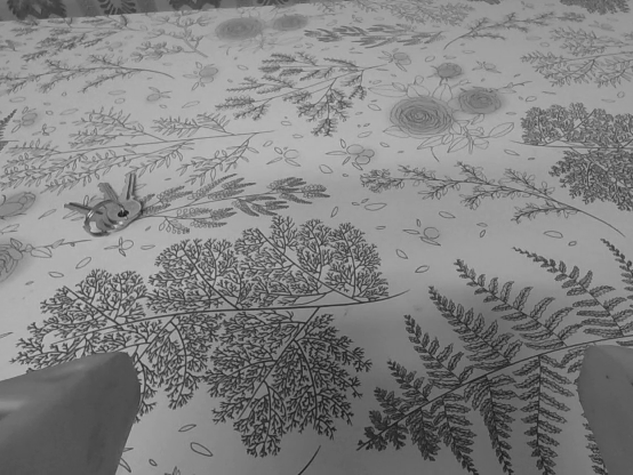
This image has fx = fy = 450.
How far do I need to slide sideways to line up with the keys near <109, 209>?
Left by 0.126 metres
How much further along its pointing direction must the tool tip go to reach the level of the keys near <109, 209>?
Around 0.135 metres
